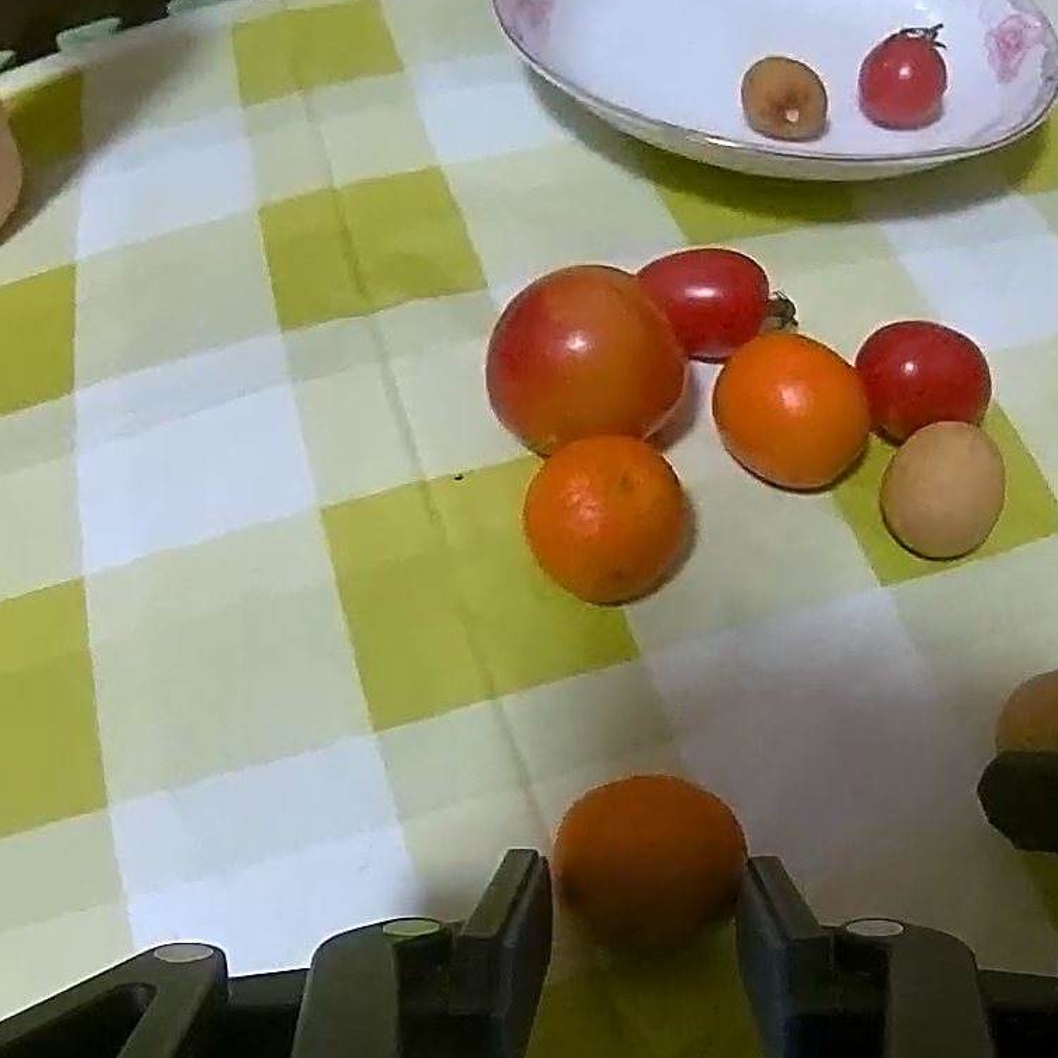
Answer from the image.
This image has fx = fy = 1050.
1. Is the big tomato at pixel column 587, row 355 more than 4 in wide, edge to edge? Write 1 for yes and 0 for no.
0
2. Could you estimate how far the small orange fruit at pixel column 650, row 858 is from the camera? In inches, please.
~5.8 in
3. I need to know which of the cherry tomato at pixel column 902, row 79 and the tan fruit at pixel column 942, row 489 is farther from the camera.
the cherry tomato
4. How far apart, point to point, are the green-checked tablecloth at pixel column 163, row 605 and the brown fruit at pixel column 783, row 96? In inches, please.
~8.5 in
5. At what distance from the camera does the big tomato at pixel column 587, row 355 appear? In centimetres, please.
~20.6 cm
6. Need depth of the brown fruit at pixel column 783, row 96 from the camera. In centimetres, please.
~27.2 cm
